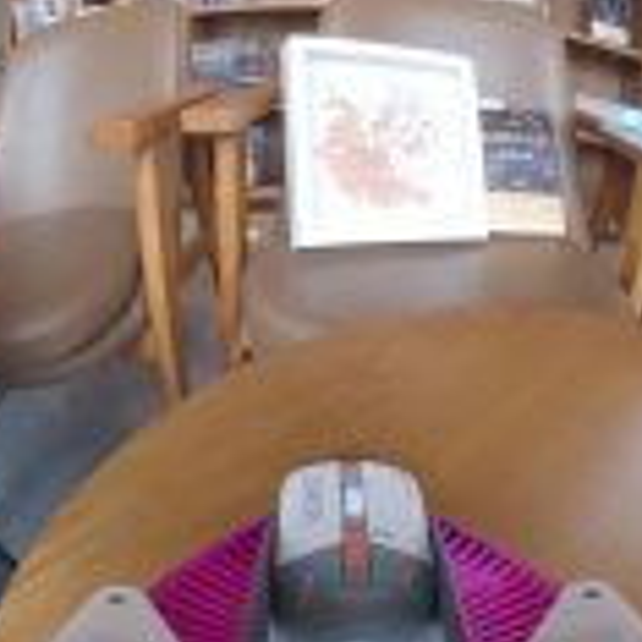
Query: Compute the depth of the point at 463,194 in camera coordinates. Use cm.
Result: 65.8 centimeters
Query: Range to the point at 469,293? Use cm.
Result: 54.3 centimeters
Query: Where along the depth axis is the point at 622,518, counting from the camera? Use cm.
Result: 19.3 centimeters
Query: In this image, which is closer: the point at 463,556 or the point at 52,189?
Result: the point at 463,556
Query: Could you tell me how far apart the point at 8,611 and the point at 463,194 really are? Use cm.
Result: 69.3 centimeters
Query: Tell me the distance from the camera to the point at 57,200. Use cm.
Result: 82.3 centimeters
